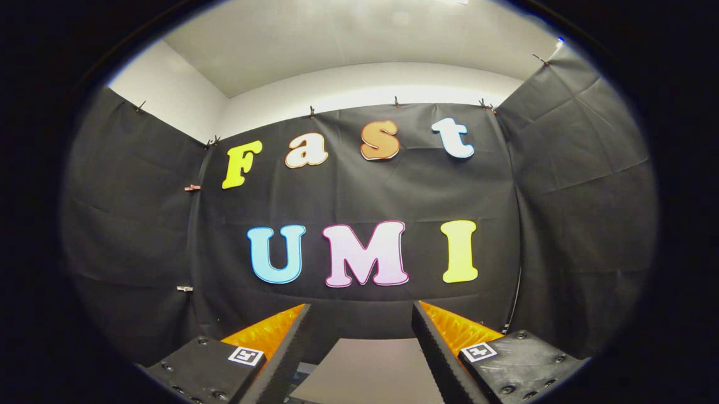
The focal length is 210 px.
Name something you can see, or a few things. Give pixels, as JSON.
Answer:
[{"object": "washing machine", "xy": [369, 377]}]

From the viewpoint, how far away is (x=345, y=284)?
788mm

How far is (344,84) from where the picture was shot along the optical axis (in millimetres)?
1333

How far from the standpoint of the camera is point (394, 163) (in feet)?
3.061

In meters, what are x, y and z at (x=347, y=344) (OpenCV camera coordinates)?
(-0.029, 0.370, 0.361)

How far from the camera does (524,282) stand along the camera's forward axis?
0.626m

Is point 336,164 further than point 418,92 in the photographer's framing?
No

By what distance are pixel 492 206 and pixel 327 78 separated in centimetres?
160.8

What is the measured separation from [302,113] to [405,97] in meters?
0.689

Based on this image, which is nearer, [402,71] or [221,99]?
[402,71]

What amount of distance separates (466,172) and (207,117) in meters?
2.166

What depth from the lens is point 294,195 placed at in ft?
3.139

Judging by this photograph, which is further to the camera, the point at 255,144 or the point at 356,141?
the point at 255,144

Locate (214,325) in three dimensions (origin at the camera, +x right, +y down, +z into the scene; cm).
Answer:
(-84.1, 77.9, 73.7)

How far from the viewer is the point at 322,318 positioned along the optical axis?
2.406 ft

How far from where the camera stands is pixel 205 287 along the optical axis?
0.828 metres

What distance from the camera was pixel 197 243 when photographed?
3.063 feet

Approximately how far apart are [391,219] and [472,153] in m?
0.562
